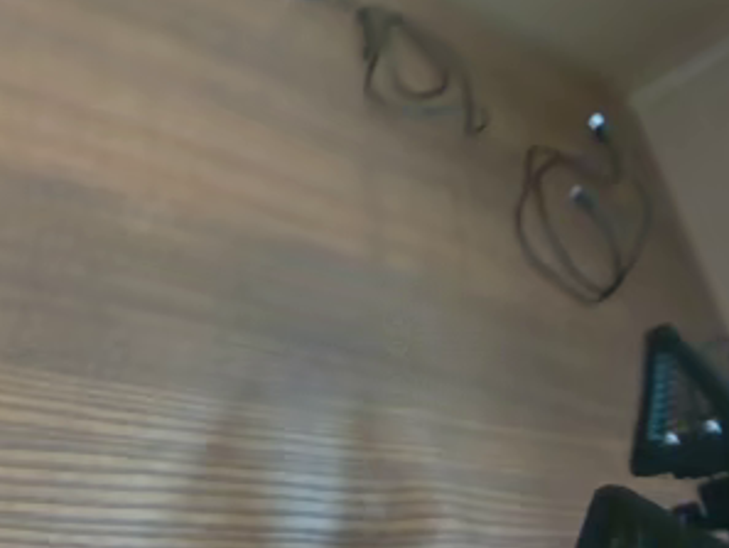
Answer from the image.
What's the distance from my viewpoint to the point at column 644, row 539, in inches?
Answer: 3.6 in.
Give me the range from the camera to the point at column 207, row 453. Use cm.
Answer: 44.8 cm.
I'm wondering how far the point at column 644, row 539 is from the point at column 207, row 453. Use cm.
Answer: I get 38.3 cm.
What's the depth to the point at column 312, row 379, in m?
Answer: The depth is 0.530 m.
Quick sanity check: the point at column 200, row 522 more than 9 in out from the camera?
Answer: Yes.
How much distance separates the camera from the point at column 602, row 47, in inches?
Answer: 43.1 in.
